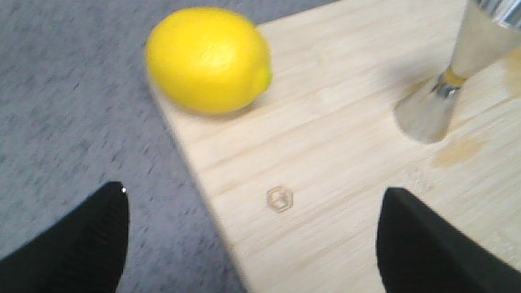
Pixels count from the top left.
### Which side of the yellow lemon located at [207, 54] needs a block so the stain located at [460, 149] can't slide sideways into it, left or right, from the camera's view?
right

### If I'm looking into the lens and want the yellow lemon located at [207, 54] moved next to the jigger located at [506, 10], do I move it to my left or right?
left

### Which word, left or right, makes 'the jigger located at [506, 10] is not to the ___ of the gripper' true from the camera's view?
left

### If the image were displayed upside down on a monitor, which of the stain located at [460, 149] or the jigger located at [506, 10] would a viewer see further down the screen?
the jigger

